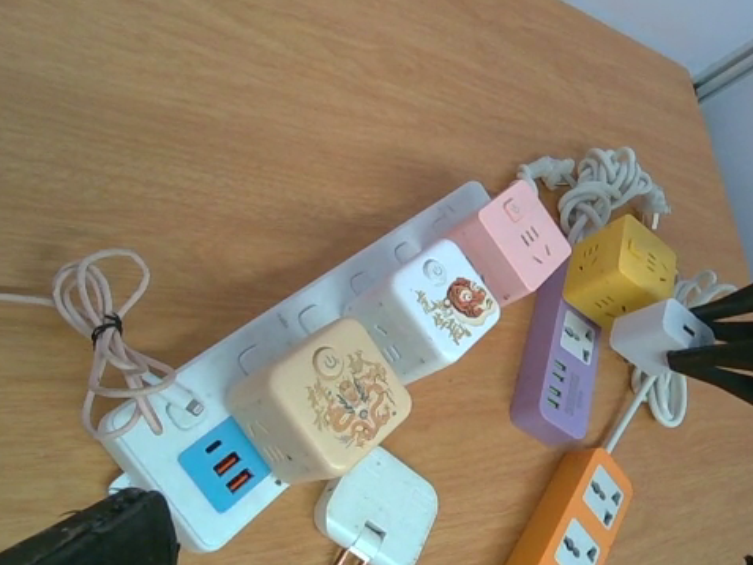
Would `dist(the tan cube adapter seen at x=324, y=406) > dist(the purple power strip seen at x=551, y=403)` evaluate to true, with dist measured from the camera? No
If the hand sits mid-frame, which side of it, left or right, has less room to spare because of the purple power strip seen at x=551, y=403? Right
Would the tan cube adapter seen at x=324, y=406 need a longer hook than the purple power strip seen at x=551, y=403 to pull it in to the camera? No
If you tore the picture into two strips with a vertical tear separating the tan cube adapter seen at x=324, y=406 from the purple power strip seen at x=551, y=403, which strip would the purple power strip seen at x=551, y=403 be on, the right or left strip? Right
